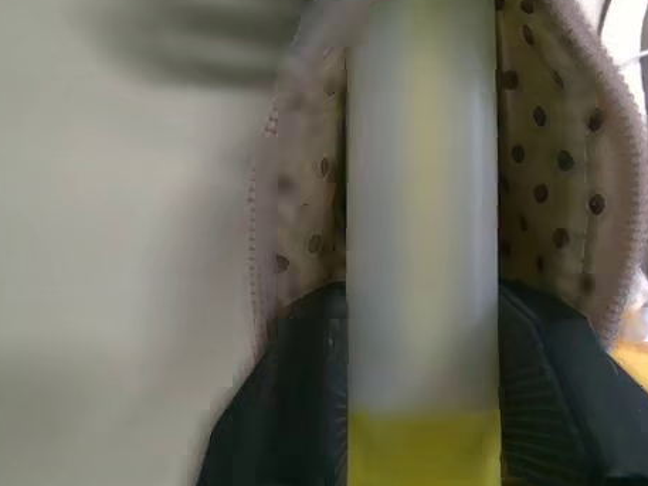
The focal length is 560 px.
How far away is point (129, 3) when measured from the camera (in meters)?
0.129

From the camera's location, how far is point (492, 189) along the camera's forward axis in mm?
90

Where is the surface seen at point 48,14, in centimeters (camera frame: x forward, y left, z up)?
(11.7, 5.6, 4.6)

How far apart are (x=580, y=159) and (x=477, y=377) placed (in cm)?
4.0

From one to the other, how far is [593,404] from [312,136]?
59mm

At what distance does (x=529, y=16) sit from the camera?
0.085 m

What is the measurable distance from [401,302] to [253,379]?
1.06 inches

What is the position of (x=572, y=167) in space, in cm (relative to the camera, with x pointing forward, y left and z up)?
(9.2, -4.2, 1.3)

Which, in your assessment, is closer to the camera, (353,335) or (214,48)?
(353,335)

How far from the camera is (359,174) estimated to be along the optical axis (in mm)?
91

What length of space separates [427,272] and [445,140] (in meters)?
0.021

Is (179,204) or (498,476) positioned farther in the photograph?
(179,204)

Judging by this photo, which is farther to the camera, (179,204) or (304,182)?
(179,204)

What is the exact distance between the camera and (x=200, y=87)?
14.3 cm

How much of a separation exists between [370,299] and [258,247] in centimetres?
2.0

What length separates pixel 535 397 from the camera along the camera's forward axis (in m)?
0.070

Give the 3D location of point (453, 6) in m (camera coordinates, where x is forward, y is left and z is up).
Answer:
(0.086, -0.020, 0.037)

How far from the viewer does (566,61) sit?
8.5 centimetres

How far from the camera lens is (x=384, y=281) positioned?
87mm

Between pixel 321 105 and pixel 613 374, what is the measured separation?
59 millimetres

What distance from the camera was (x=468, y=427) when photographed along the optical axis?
0.084 metres
